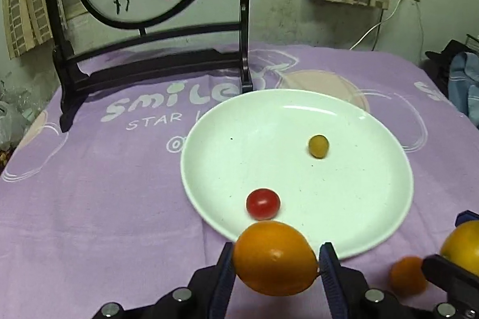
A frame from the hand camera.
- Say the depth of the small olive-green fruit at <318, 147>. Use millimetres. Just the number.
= 284
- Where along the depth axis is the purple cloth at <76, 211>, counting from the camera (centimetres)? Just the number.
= 22
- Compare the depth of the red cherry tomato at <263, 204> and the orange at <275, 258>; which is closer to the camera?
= orange
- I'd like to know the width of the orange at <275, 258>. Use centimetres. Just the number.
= 3
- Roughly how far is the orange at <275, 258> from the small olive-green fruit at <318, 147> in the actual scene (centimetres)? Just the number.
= 21
